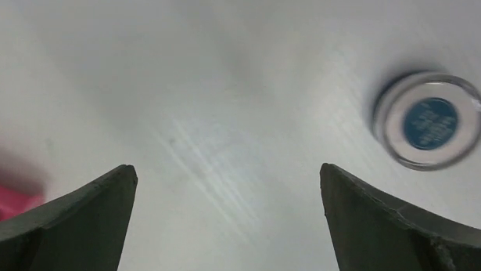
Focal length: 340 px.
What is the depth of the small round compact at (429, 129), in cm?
22.2
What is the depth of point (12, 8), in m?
0.248
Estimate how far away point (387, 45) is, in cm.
22.6
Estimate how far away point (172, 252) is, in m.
0.295
